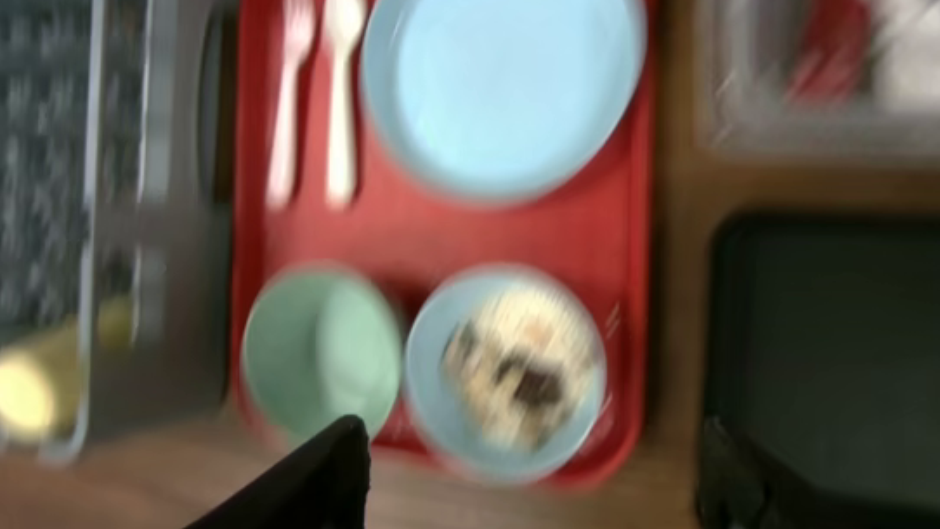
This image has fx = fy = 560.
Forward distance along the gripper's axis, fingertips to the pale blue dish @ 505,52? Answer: 31 cm ahead.
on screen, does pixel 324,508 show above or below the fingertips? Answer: Pixel 324,508 appears below the fingertips in the 2D image.
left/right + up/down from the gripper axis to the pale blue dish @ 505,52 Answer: The gripper should go 2 cm to the left and 3 cm up.
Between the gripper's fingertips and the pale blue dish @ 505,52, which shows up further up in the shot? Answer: In the shot, the pale blue dish @ 505,52 appears further up.
